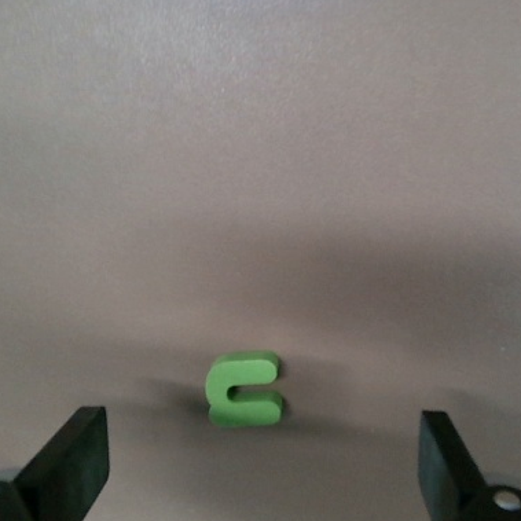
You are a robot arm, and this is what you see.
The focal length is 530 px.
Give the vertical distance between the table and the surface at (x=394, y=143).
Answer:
Its height is 0.0 cm.
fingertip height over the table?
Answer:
I'd estimate 1.9 cm.
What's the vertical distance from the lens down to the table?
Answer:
The camera is at 17.1 cm.
